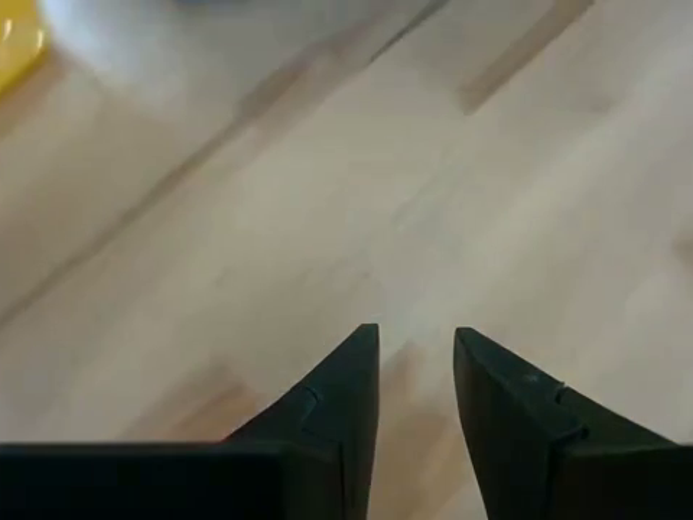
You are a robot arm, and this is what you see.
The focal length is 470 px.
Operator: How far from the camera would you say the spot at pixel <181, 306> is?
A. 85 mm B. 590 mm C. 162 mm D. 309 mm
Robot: C. 162 mm
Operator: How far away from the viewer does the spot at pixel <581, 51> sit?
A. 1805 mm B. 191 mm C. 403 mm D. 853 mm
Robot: B. 191 mm
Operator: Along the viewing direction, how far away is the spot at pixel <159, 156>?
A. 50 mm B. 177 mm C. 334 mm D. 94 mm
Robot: B. 177 mm
